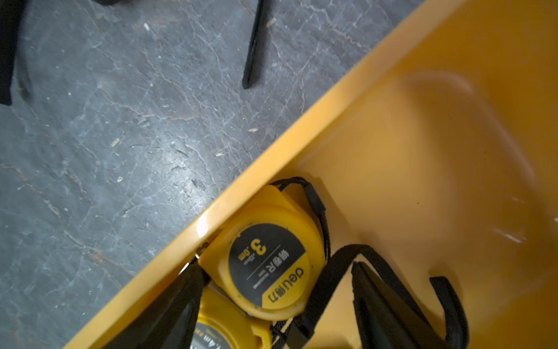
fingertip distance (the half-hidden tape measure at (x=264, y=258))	1.2 centimeters
